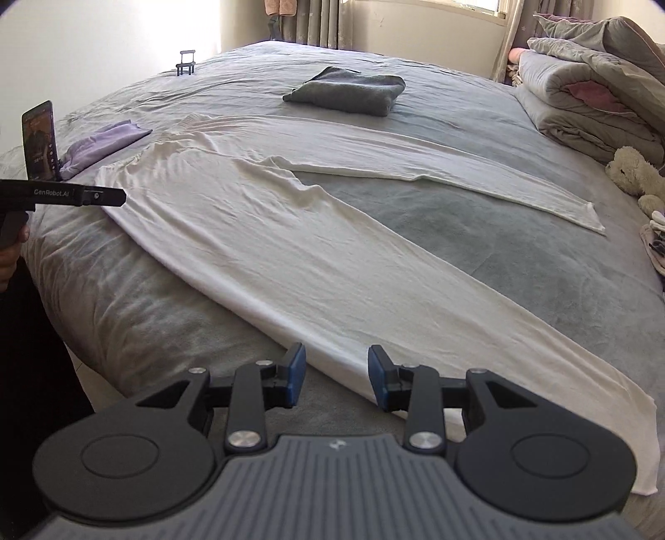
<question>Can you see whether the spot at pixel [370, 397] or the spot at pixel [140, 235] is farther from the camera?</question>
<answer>spot at pixel [140, 235]</answer>
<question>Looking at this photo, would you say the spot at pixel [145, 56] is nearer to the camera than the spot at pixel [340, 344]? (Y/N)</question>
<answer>N</answer>
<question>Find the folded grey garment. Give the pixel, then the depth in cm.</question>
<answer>[349, 92], 52 cm</answer>
